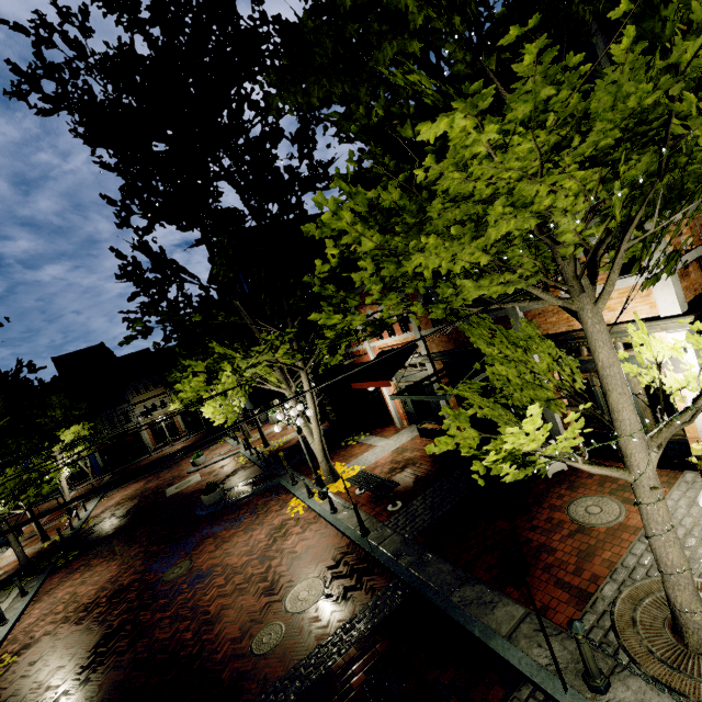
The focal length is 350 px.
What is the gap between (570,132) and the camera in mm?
2529

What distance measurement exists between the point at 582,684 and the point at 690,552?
2.89 meters

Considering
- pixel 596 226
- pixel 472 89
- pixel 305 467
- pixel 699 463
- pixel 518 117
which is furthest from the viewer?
pixel 305 467

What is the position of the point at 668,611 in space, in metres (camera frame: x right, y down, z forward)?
(4.41, 3.62, 4.88)

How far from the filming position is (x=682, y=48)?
6.72 ft

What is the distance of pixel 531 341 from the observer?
545 cm

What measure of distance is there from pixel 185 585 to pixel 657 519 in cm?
1188

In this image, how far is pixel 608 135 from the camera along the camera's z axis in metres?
2.60

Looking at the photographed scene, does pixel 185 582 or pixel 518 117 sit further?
pixel 185 582

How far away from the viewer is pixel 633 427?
4266 mm

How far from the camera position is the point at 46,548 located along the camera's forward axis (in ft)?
64.0

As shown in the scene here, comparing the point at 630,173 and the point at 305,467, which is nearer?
the point at 630,173

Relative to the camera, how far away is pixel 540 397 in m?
4.29

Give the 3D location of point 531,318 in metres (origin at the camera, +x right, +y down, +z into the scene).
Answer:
(4.47, -0.80, 8.70)

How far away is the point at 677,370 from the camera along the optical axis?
6016 millimetres

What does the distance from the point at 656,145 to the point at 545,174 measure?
0.77m

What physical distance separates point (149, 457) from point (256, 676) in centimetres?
3872

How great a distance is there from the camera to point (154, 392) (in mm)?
44750

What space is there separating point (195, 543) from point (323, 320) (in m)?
13.2

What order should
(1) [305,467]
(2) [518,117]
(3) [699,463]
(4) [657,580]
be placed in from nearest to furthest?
(2) [518,117] < (4) [657,580] < (3) [699,463] < (1) [305,467]

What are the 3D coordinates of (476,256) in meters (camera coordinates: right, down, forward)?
(1.28, -0.97, 3.58)

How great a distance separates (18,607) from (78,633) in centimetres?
577

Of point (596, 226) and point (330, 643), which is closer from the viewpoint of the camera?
point (596, 226)
